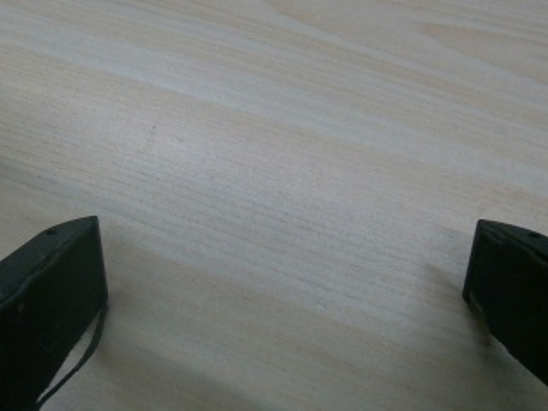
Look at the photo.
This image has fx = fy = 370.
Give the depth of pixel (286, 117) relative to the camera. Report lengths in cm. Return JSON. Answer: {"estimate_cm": 13}
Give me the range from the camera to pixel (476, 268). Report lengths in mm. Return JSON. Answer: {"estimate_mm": 87}
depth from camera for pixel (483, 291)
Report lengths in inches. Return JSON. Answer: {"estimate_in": 3}
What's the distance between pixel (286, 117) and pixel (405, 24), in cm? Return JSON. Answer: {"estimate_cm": 7}
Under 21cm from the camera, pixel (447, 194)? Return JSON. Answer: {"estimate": true}
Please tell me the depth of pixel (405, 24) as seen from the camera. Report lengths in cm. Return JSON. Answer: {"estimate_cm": 15}
